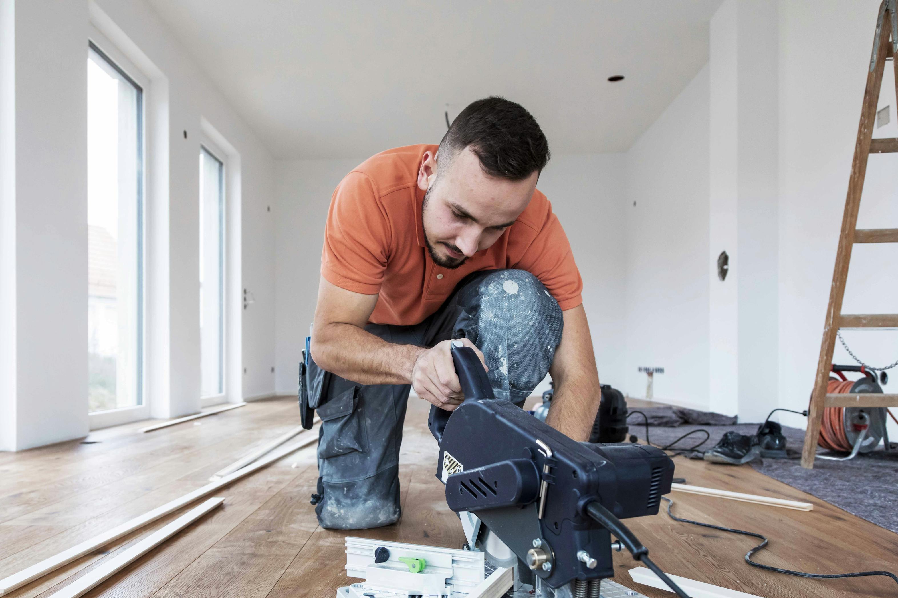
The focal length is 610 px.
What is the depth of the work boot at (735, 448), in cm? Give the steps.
Endpoints: (706, 451), (760, 457)
Actual size ≈ 23.5 cm
Size in the image = √((760 - 706)² + (457 - 451)²) = 54 px
Depth = focal length × actual size / size in the image = 610 × 23.5 / 54 = 265.5 cm
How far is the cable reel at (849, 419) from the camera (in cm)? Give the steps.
Endpoints: (849, 366), (849, 452)
Actual size ≈ 37.4 cm
Size in the image = 452 - 366 = 86 px
Depth = focal length × actual size / size in the image = 610 × 37.4 / 86 = 265.3 cm
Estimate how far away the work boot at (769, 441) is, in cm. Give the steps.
Endpoints: (771, 421), (771, 458)
Actual size ≈ 16.7 cm
Size in the image = 458 - 421 = 37 px
Depth = focal length × actual size / size in the image = 610 × 16.7 / 37 = 275.3 cm
